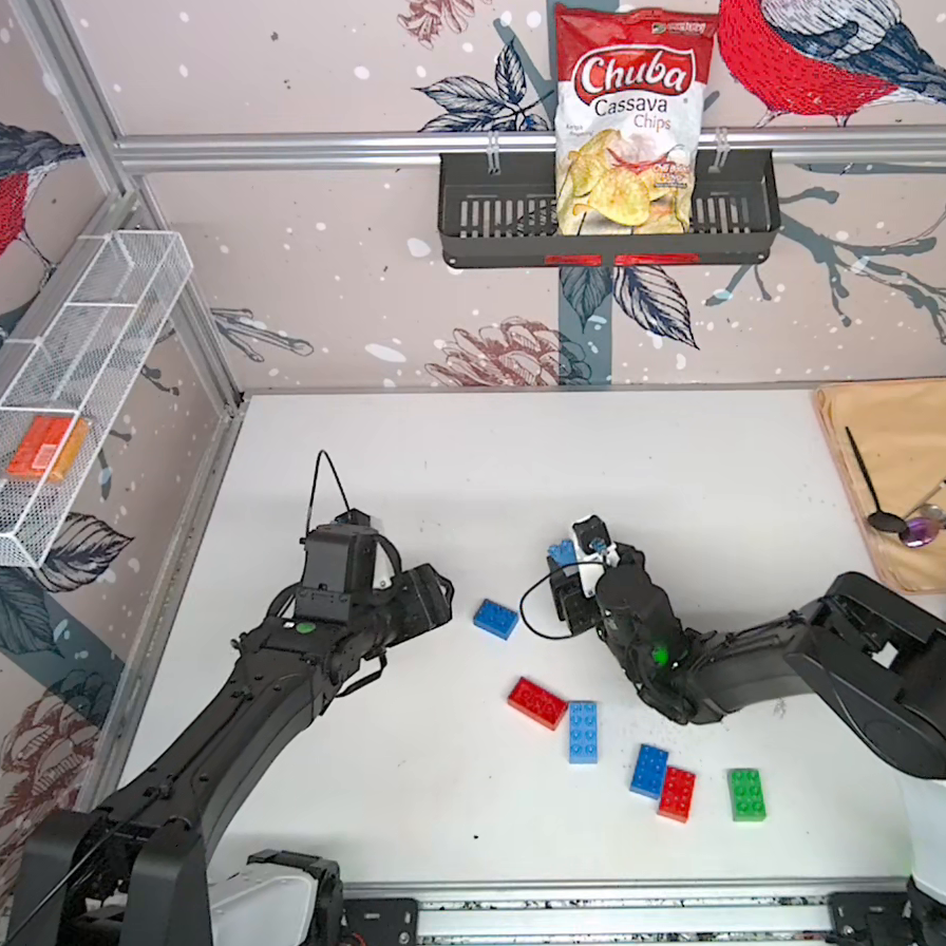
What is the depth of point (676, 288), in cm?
116.9
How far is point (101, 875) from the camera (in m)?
0.447
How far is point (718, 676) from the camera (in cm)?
67.4
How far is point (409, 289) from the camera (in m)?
1.153
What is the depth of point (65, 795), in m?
0.868
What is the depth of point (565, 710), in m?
0.889
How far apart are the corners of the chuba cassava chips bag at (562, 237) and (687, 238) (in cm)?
14.9
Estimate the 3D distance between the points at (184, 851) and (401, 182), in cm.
83.4
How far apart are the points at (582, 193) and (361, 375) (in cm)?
53.8
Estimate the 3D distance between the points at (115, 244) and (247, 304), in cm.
25.7
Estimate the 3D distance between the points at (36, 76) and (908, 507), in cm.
119.5
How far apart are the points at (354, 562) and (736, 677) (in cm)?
35.0
